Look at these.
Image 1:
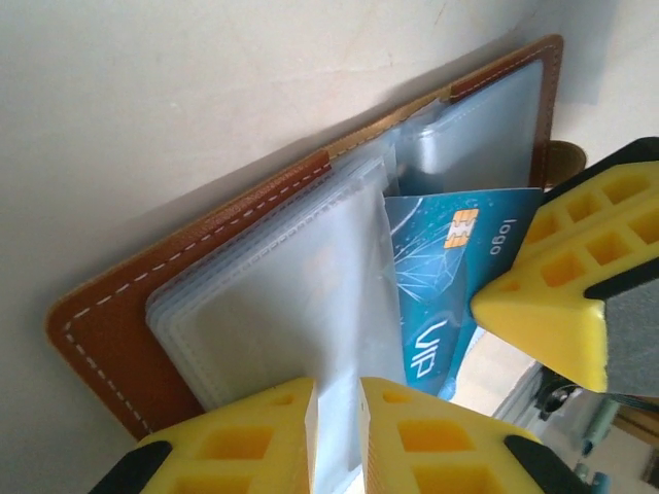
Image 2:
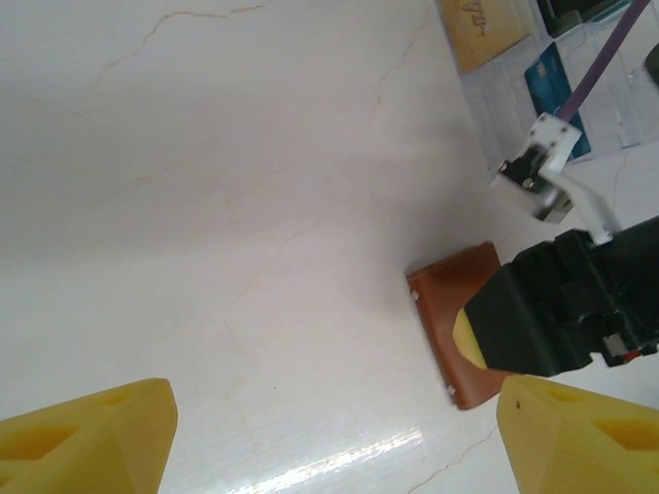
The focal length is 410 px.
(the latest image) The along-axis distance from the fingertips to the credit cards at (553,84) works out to 10 inches.
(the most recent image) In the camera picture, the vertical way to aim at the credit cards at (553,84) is up.
